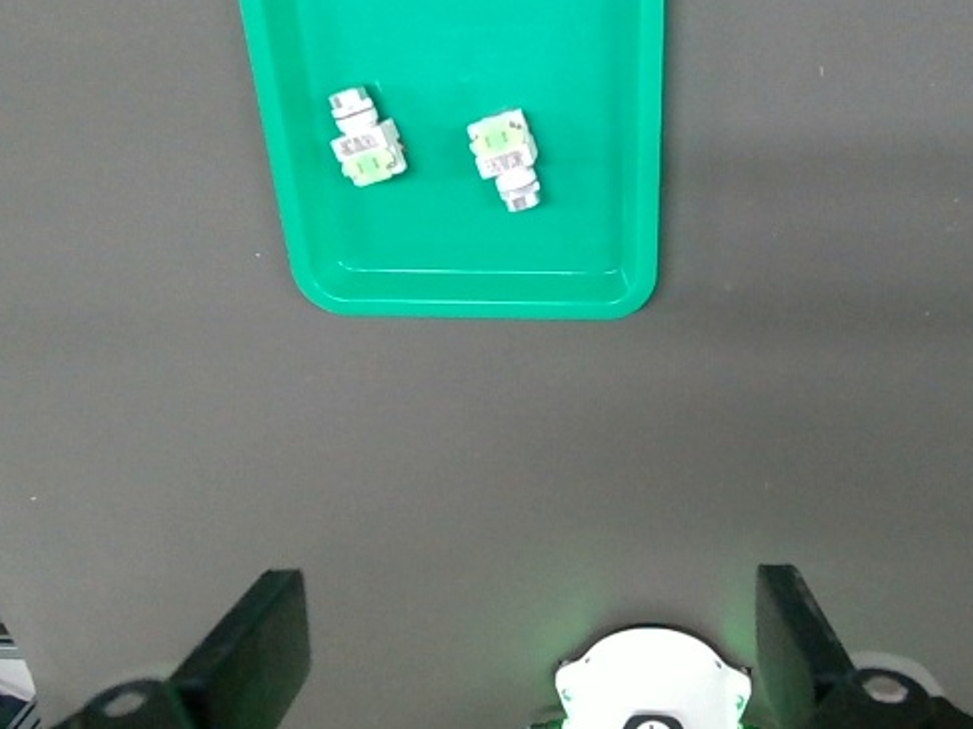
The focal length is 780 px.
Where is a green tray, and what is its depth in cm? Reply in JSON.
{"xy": [458, 286], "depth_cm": 57.1}
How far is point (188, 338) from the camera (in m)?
0.63
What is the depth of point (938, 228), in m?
0.54
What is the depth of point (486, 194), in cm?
55.1
